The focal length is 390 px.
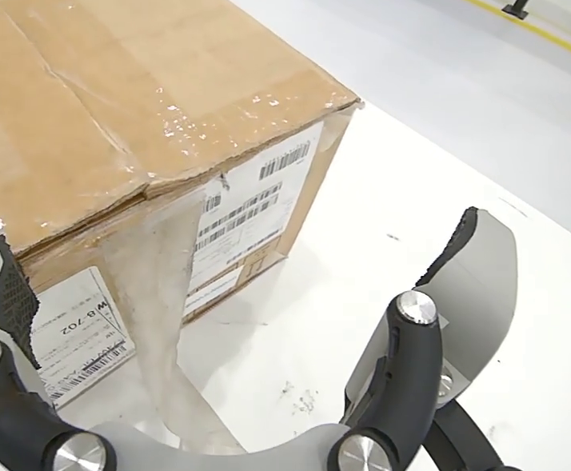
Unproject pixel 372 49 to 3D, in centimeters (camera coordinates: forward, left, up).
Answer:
(174.3, -37.9, 84.4)

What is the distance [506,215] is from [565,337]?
0.12 meters

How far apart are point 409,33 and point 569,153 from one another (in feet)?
3.00

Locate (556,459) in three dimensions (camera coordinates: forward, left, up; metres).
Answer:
(0.287, -0.188, -0.157)

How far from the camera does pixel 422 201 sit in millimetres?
391

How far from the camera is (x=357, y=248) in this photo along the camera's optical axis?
34.8 centimetres

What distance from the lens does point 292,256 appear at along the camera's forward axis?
334mm

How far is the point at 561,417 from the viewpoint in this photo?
0.996 feet

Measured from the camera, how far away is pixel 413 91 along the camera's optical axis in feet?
5.31

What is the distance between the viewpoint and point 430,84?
1.68 m

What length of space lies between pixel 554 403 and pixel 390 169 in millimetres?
238

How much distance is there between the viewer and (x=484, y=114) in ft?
5.34

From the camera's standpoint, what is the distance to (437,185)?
40.6 centimetres

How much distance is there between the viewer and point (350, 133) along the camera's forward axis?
0.43 m

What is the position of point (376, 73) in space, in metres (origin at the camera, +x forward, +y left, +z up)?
(1.639, -0.369, 0.688)
